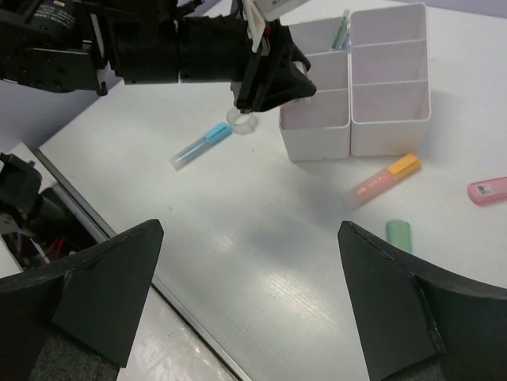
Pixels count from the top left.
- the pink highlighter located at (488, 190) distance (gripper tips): 353 millimetres
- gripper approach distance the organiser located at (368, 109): 277 millimetres
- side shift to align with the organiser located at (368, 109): Right by 153 millimetres
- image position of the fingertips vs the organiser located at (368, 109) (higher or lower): Lower
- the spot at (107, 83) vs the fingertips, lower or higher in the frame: Higher
